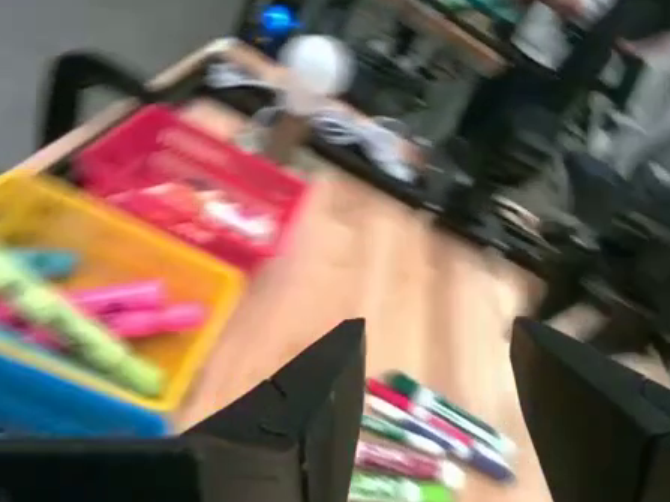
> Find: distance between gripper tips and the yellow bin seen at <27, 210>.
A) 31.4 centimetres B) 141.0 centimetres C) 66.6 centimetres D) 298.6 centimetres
A)
